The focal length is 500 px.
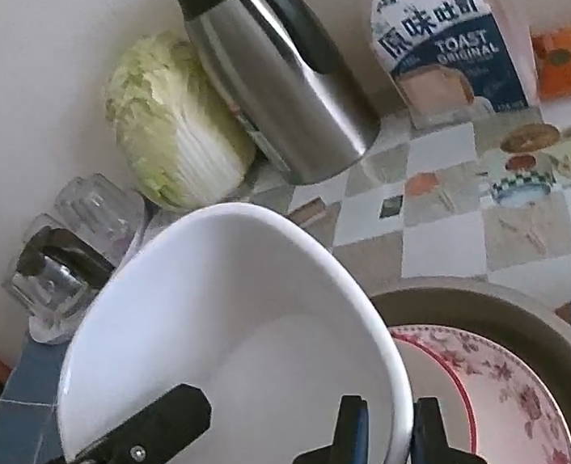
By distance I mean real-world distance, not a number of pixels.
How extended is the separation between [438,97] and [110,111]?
35.2 cm

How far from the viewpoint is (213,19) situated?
0.435 meters

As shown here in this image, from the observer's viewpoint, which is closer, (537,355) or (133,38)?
(537,355)

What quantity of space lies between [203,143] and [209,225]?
1.330ft

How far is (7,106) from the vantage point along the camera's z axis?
2.356 feet

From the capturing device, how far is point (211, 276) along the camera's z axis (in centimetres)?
16.4

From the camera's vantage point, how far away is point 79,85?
2.184 feet

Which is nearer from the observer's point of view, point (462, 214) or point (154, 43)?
point (462, 214)

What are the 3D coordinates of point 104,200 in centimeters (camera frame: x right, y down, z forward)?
(-26.8, -4.9, 69.9)

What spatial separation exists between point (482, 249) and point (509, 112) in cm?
16.7

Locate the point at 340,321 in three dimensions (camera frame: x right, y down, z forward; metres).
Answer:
(0.015, 0.025, 0.136)

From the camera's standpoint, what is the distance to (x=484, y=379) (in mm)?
236

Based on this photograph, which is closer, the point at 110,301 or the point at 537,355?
the point at 110,301

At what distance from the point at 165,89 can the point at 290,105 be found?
0.138 meters

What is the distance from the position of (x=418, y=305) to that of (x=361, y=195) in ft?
0.685

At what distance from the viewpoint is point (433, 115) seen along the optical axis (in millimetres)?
461

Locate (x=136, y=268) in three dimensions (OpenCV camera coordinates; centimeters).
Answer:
(-4.9, 1.1, 15.8)

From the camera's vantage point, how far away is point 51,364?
630mm

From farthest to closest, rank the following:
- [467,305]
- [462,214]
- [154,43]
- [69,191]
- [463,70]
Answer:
1. [69,191]
2. [154,43]
3. [463,70]
4. [462,214]
5. [467,305]

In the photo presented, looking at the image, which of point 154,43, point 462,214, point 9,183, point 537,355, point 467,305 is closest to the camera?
point 537,355

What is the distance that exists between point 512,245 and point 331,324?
0.787 feet

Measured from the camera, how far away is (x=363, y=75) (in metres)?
0.560

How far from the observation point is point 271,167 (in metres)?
0.612
